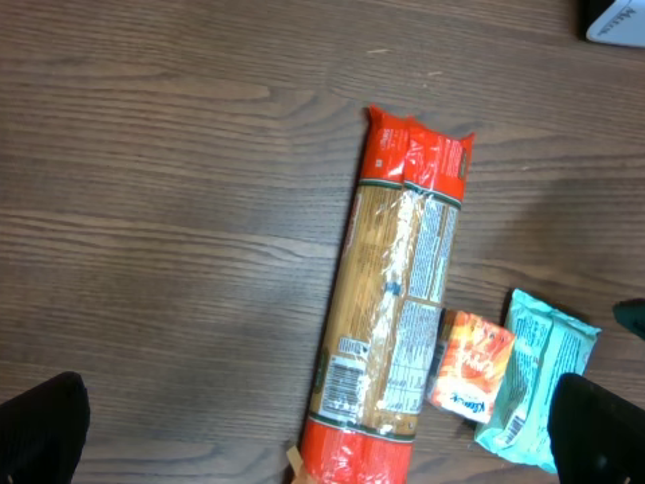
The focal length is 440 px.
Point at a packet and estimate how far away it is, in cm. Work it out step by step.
Position in the image: (476, 343)
Edge pixels: (453, 410), (482, 318)
Size in pixels = √((482 − 453)² + (410 − 318)²) = 96 px
Physical size ≈ 7.3 cm
Depth = focal length × physical size / size in pixels = 440 × 7.3 / 96 = 33.5 cm
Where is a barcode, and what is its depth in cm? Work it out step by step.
Position in the image: (344, 377)
Edge pixels: (338, 419), (348, 361)
Size in pixels = √((348 − 338)² + (419 − 361)²) = 59 px
Physical size ≈ 4.2 cm
Depth = focal length × physical size / size in pixels = 440 × 4.2 / 59 = 31.3 cm
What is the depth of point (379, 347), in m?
0.317
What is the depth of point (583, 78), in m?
0.399
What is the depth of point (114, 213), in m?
0.336
